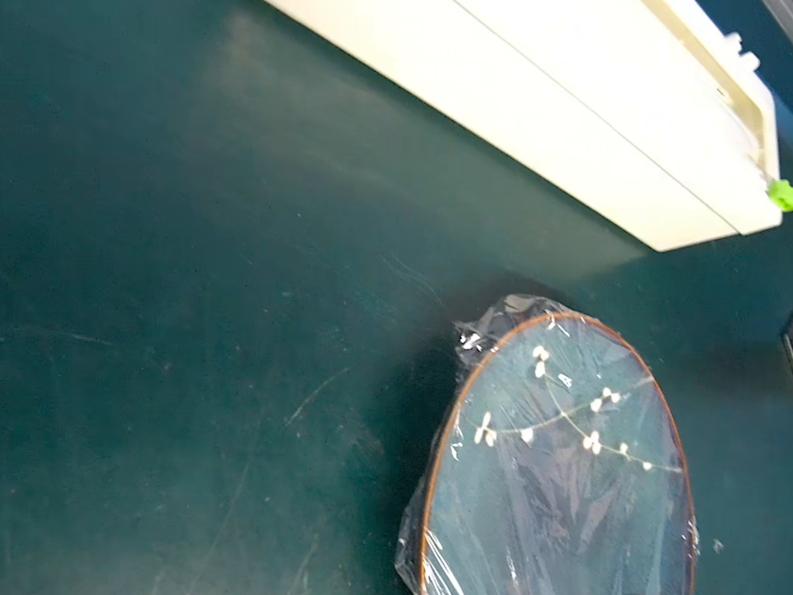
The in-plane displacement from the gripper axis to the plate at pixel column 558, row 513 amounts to 9.5 cm right and 11.1 cm down.
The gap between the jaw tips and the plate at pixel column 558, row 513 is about 18.7 cm.
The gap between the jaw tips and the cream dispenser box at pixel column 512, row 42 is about 19.9 cm.
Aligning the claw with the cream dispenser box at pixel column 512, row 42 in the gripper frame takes 5.9 cm right and 8.9 cm up.
